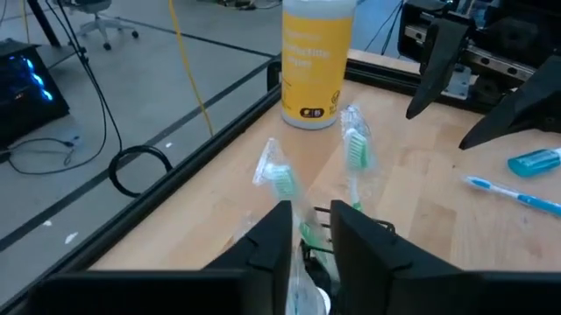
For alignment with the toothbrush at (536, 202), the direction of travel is right.
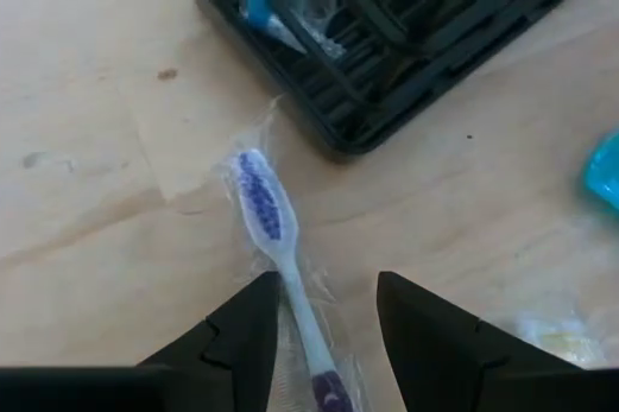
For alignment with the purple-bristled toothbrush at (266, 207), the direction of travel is left.
